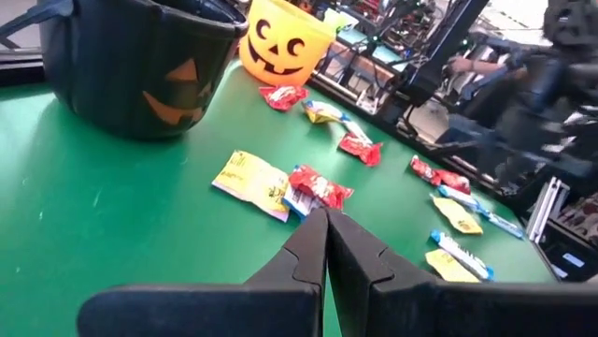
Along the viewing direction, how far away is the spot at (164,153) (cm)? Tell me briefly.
The spot at (164,153) lies at roughly 30.3 centimeters from the camera.
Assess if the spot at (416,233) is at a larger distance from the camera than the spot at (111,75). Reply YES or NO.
YES
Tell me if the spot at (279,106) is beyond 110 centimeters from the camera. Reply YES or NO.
NO
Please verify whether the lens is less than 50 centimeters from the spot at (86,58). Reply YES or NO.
YES
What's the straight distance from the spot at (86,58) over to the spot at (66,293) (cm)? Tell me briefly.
distance from the spot at (86,58) to the spot at (66,293) is roughly 16.9 centimeters
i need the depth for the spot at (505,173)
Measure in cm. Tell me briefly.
The spot at (505,173) is at a depth of 43.8 centimeters.
